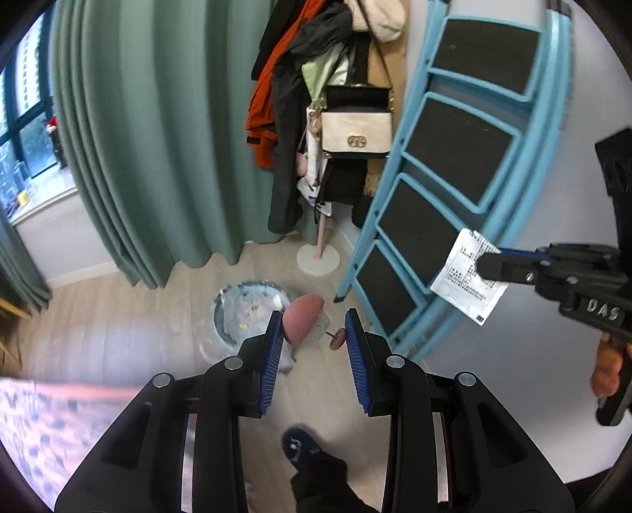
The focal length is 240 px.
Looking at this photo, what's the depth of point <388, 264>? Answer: About 27.4 in
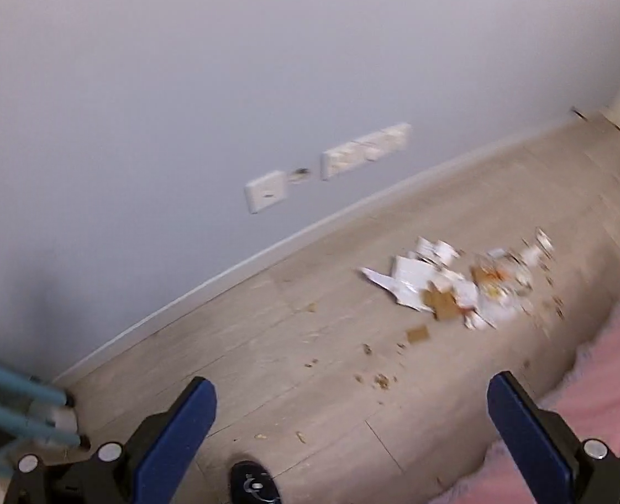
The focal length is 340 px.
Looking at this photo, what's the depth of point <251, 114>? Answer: About 22.3 in
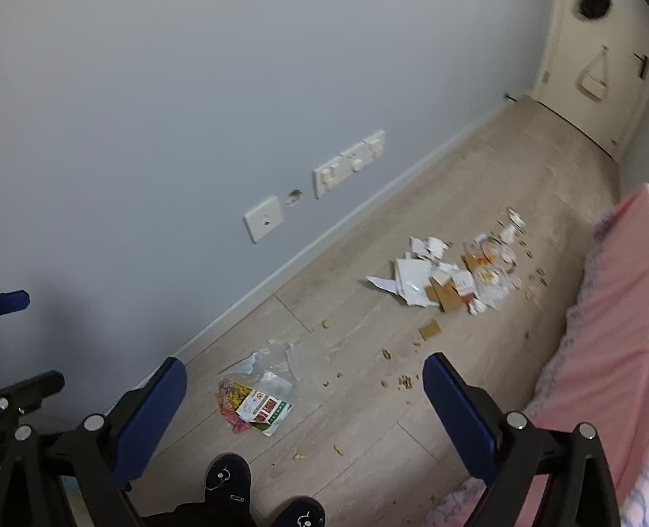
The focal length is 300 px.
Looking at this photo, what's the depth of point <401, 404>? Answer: About 25.6 in
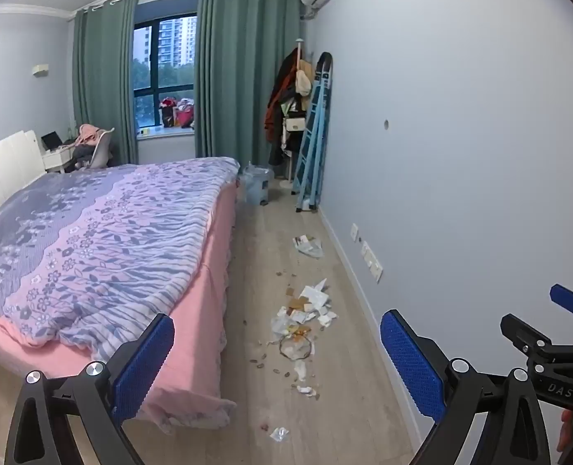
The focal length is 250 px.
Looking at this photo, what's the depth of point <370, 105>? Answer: About 45.8 in
